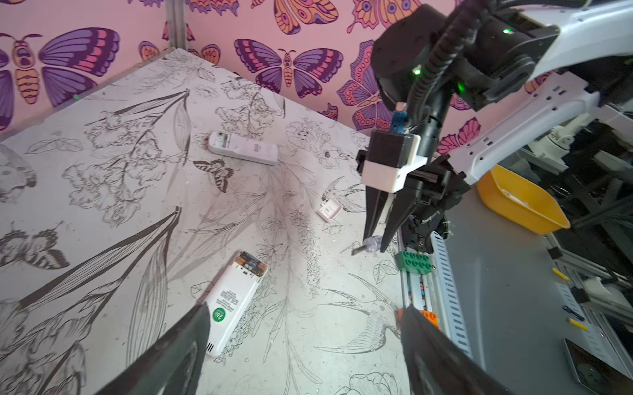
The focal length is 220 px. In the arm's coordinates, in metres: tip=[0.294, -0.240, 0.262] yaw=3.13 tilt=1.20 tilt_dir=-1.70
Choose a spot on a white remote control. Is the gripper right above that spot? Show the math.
White remote control: pixel (227, 144)
Where the gripper would land: (243, 374)
Gap right in the image ~ -0.095 m
Gap up in the image ~ 0.360 m
Image right, in the arm's axes = (cos(yaw), sin(yaw)) = (cos(3.13), sin(3.13)) = (-1.000, 0.012)
Image up, in the arm's axes = (-sin(yaw), cos(yaw)) = (-0.012, -1.000)
Move = gap right * image right + gap up * image up = -0.095 * (-1.000, 0.012) + 0.360 * (-0.012, -1.000) = (0.091, -0.361) m
Goal = tip + move = (0.294, -0.240) + (0.091, -0.361) = (0.385, -0.601) m
Length of the move = sqrt(0.091**2 + (-0.361)**2) = 0.372 m
Lined up (within 0.02 m)? 0.372 >= 0.02, so no
